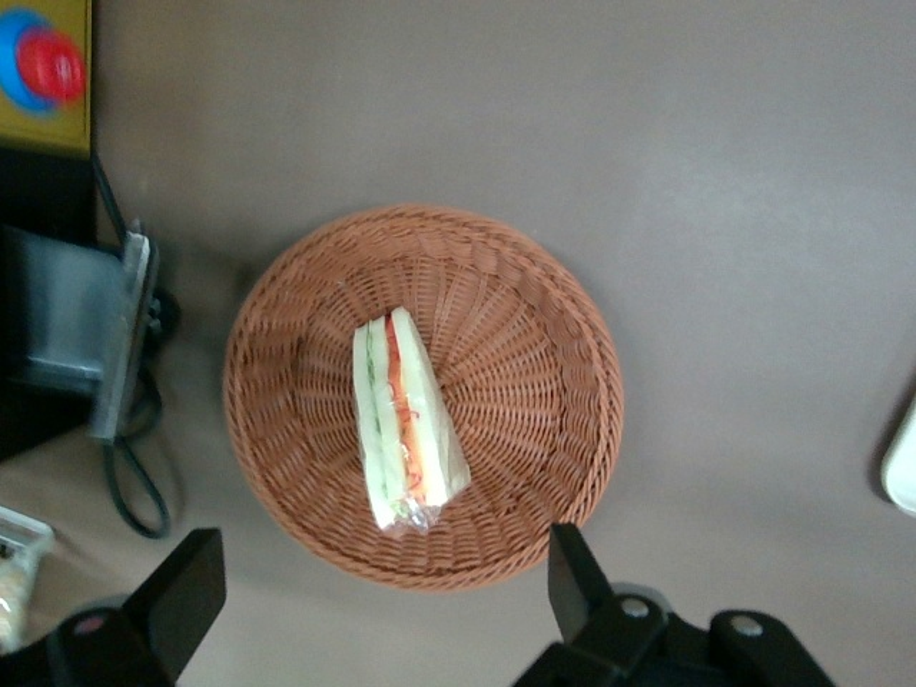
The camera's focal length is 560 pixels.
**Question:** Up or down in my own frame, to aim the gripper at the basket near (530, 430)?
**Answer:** It's down in the gripper's frame.

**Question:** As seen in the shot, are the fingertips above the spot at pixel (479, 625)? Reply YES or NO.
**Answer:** YES.

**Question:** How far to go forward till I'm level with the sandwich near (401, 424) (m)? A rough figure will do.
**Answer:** Still 0.20 meters.

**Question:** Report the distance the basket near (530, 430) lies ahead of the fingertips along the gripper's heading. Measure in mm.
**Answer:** Something like 268 millimeters.

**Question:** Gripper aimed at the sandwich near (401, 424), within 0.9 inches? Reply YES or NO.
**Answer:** NO

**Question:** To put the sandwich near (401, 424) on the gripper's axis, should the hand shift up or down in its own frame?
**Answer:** Move the gripper down.

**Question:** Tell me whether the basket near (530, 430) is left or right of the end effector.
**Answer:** Right, no doubt.

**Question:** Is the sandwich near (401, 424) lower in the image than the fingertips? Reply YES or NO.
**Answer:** NO.

